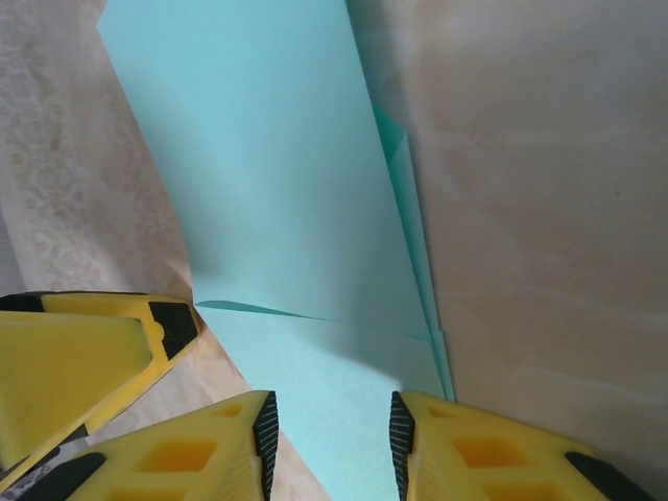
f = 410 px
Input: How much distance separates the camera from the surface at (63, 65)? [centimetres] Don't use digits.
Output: nineteen centimetres
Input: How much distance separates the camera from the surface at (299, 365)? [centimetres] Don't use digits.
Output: twelve centimetres
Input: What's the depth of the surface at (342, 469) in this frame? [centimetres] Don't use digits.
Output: twelve centimetres
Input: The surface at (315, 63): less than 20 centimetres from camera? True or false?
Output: true
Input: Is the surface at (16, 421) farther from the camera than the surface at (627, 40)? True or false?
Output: true
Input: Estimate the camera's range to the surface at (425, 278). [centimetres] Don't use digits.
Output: eight centimetres
